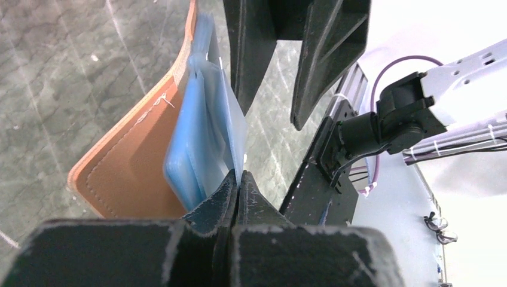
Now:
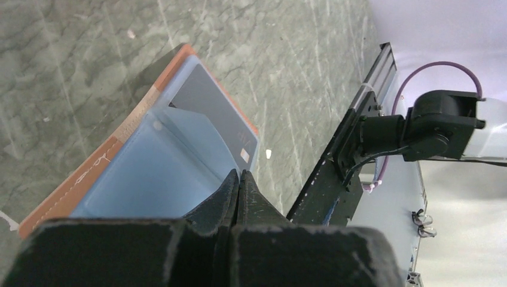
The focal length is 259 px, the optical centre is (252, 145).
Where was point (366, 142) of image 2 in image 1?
[347, 143]
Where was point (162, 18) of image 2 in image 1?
[122, 44]
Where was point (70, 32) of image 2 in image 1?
[38, 57]
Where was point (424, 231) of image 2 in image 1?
[444, 236]
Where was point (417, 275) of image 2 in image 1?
[449, 285]
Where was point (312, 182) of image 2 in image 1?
[297, 185]
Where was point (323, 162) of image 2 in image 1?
[306, 166]
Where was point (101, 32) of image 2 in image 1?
[66, 57]
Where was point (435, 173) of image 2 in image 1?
[440, 176]
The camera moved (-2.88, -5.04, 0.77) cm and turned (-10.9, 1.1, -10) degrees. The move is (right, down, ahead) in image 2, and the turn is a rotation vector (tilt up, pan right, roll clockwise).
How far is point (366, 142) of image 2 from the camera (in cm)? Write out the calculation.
In image 1: (347, 143)
Lens distortion: small
Without the rotation = (347, 143) rotated by (10.9, -1.1, 10) degrees = (346, 110)
Shift in y = 110 − 142 = -32 px
Pixels from centre = 110 − 145 = -35 px
Depth = (focal length × move down − pixels from centre × move ahead) ÷ shift = (259 × (-5.04) − (-35) × 0.77) ÷ (-32) = (-1305.36 − (-26.95)) ÷ (-32) = -1278.41 ÷ (-32) = 40.0 cm
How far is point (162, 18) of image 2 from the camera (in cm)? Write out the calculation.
In image 1: (122, 44)
Lens distortion: small
Without the rotation = (122, 44) rotated by (10.9, -1.1, 10) degrees = (127, -45)
Shift in y = -45 − 18 = -63 px
Pixels from centre = -45 − 145 = -190 px
Depth = (focal length × move down − pixels from centre × move ahead) ÷ shift = (259 × (-5.04) − (-190) × 0.77) ÷ (-63) = (-1305.36 − (-146.3)) ÷ (-63) = -1159.06 ÷ (-63) = 18.4 cm
